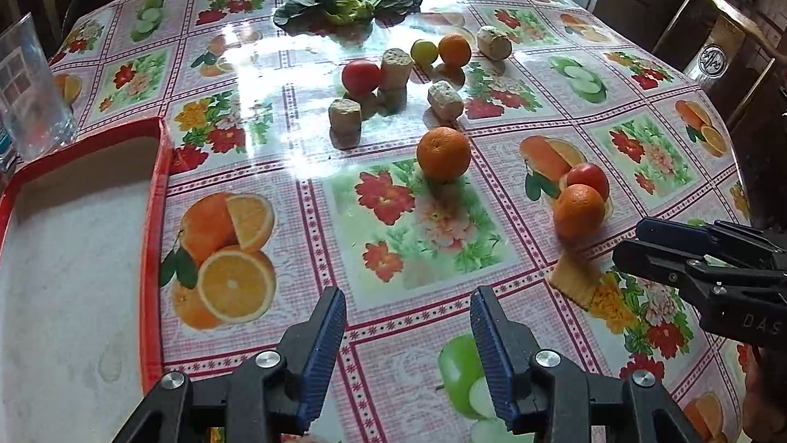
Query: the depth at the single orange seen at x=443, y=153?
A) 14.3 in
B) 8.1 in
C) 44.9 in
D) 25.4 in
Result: B
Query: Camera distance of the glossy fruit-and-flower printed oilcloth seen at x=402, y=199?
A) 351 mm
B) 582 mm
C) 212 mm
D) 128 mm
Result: C
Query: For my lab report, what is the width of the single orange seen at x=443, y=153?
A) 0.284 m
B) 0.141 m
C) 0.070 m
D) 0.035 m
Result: D
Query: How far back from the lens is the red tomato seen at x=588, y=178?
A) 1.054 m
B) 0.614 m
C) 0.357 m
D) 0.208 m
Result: D
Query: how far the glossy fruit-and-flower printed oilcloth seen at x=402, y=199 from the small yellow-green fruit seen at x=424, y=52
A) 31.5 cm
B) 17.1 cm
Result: B
